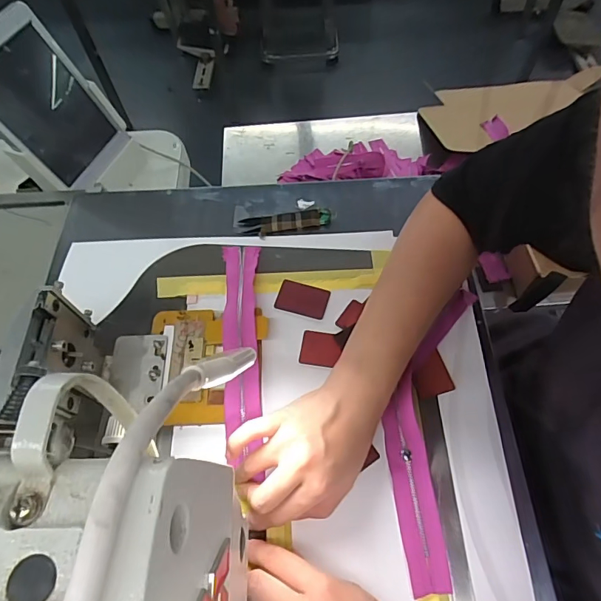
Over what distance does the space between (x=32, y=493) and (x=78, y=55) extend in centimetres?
186.8

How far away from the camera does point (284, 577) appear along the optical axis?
11.75 inches

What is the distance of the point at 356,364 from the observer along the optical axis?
0.358 meters

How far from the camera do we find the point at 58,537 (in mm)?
122

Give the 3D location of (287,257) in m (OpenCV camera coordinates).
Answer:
(-0.015, -0.047, 0.478)

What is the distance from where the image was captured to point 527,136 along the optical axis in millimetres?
338

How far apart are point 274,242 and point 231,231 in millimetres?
53

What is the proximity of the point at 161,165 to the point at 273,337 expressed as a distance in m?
0.439

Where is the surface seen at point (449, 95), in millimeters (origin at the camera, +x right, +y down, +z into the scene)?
(356, -490, 1038)

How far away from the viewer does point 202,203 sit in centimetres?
51.8

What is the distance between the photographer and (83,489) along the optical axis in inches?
5.21

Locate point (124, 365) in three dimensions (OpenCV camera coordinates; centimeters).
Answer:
(-16.6, 6.1, 41.2)

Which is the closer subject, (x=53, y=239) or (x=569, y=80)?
(x=53, y=239)

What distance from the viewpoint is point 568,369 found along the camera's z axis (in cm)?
33.5

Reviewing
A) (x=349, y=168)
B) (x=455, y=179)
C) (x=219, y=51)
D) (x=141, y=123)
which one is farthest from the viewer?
(x=219, y=51)

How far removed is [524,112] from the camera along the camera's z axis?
3.528 ft

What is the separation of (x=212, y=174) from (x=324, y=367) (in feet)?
5.687

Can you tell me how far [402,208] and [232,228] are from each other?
0.199 m

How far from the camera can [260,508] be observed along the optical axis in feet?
1.027

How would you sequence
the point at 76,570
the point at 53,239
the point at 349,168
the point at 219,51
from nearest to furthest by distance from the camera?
the point at 76,570 → the point at 53,239 → the point at 349,168 → the point at 219,51

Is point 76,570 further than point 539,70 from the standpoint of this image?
No

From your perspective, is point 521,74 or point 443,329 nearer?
point 443,329

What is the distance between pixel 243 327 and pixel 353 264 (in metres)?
0.138
